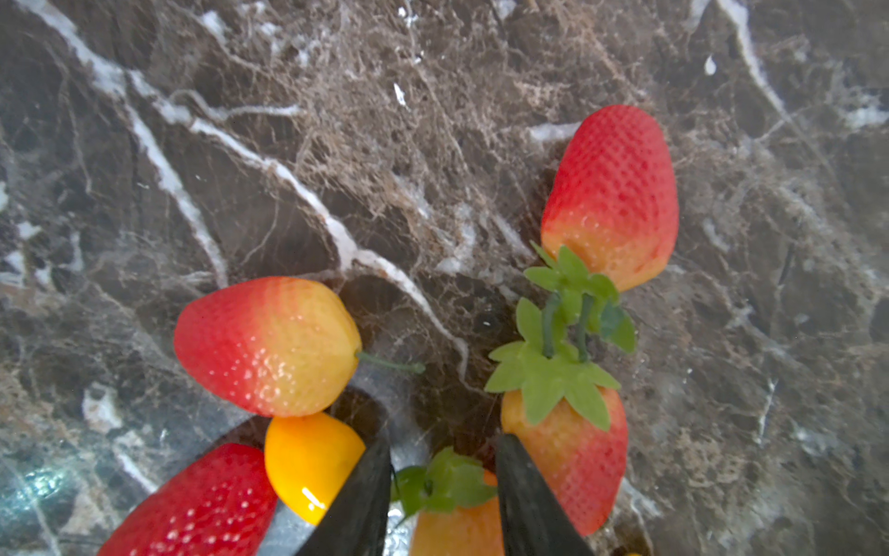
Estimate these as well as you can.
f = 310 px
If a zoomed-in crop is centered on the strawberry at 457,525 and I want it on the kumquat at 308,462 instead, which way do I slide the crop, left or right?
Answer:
left
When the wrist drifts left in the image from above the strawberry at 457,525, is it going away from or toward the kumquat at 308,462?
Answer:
toward
